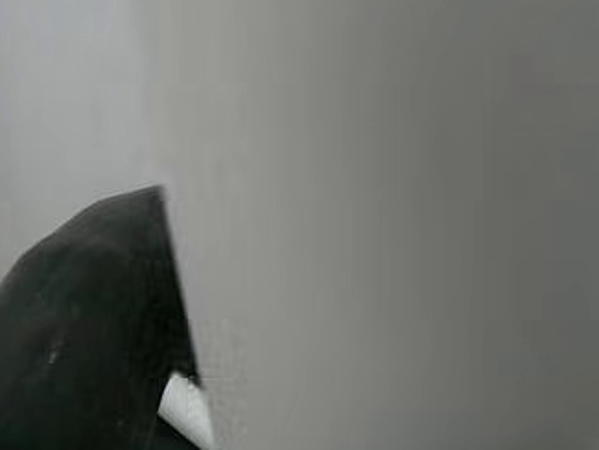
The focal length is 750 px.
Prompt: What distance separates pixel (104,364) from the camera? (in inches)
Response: 2.7

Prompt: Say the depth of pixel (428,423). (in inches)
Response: 2.4

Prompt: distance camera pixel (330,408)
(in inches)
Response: 2.4

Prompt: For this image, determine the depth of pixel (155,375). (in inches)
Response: 3.0

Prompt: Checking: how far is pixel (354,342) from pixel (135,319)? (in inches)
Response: 0.9

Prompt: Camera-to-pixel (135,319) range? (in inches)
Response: 2.8

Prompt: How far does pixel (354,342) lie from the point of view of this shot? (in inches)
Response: 2.3

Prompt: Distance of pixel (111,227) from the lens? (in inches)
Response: 3.0

